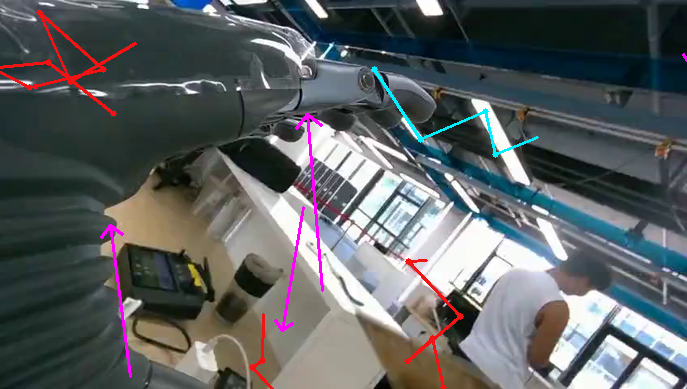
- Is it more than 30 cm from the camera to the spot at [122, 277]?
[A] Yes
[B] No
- A
